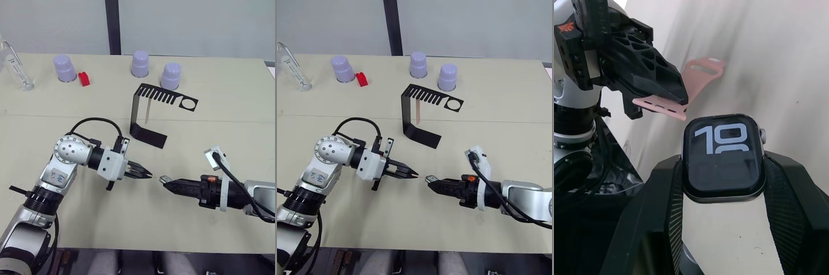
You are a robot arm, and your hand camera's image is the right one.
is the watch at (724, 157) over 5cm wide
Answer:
No
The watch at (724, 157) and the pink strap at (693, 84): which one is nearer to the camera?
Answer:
watch
